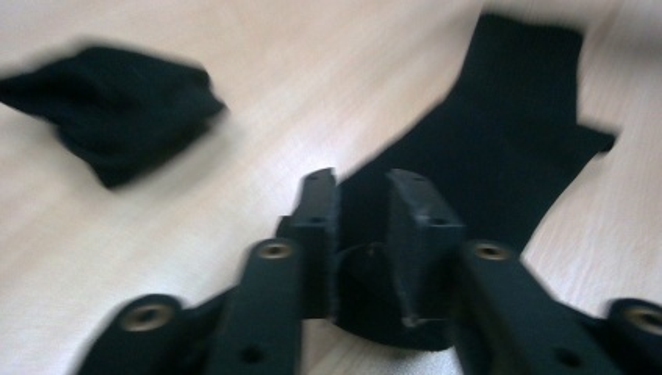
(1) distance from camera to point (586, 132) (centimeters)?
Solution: 19.1
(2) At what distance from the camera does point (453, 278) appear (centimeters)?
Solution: 7.7
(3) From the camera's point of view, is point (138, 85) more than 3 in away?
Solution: Yes
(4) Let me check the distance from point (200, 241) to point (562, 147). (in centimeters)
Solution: 19.1
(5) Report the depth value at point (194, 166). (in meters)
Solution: 0.167
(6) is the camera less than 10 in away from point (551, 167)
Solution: Yes
